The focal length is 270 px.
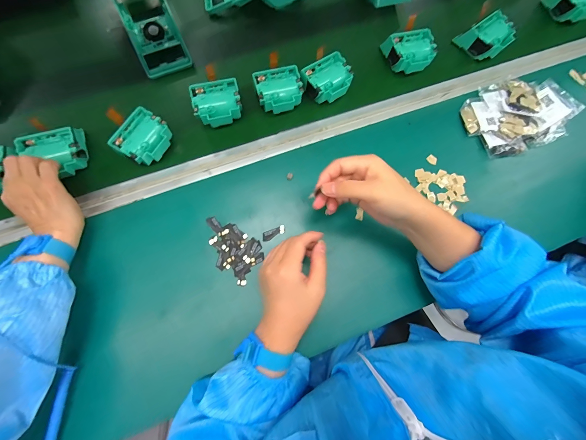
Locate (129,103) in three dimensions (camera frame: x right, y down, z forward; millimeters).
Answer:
(-279, -199, 461)

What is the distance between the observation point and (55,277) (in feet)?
1.042

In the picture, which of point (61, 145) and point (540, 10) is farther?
point (540, 10)

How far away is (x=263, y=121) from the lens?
18.81 inches

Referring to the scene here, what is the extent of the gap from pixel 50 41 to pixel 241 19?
1.151 ft

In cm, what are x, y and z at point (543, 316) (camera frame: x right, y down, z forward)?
(26.8, 10.4, 28.9)

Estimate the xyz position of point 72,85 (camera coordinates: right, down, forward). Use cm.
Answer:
(-38.5, -23.5, 47.2)

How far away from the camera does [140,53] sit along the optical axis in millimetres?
462

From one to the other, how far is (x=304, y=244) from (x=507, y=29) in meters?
0.553

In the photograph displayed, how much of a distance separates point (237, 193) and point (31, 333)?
285 millimetres

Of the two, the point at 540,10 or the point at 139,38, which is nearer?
the point at 139,38

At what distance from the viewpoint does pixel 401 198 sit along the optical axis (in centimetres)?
31.1

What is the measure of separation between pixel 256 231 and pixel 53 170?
0.895ft

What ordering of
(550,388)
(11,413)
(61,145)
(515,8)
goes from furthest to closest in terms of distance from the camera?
(515,8) > (61,145) > (11,413) > (550,388)

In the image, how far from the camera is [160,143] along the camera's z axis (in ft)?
1.345

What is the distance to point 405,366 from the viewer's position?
0.910 feet

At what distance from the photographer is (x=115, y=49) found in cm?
48.7

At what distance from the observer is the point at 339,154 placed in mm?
455

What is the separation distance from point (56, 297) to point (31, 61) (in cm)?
45.1

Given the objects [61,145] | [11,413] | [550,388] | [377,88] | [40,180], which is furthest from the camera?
[377,88]

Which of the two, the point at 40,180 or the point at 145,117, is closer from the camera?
the point at 40,180

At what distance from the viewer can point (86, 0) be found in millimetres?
511

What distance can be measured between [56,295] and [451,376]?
0.429m
